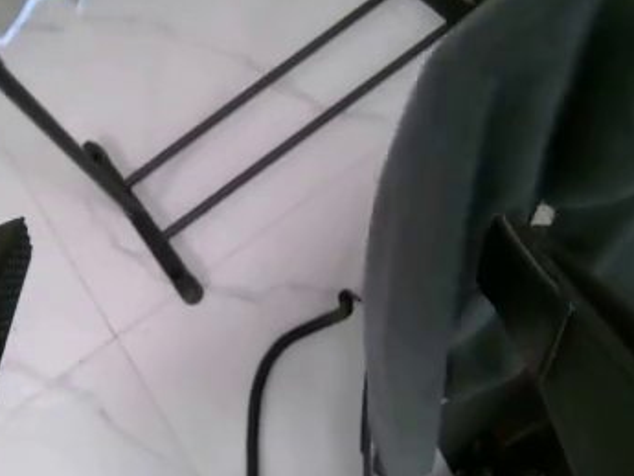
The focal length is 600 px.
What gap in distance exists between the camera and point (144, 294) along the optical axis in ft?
3.468

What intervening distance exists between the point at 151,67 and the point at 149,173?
0.843ft

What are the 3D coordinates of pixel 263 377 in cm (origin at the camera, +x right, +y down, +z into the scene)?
(-9.1, 23.5, 99.4)

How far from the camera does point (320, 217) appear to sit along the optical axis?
1091 millimetres

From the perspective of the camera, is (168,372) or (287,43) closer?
(168,372)

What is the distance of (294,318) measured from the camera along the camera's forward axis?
102.9 cm

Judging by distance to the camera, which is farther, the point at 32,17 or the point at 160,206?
the point at 32,17

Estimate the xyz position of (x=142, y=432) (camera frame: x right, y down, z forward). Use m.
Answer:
(-0.295, 0.332, 0.968)

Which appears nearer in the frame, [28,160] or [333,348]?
[333,348]

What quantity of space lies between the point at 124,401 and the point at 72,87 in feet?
2.265

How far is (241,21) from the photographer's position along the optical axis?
125.4 cm

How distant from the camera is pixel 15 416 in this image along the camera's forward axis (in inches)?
38.90

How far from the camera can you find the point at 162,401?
3.235 feet

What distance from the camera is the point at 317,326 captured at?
101.8 centimetres

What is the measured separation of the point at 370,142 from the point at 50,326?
68.7 centimetres

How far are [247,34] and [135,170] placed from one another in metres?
0.371

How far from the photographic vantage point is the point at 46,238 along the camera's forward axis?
1.107 metres

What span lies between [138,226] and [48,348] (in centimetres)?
28.1

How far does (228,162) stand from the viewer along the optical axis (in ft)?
3.741

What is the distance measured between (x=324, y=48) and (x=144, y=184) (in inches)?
17.65

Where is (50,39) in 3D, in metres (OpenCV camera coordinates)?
(-0.604, -0.455, 1.281)
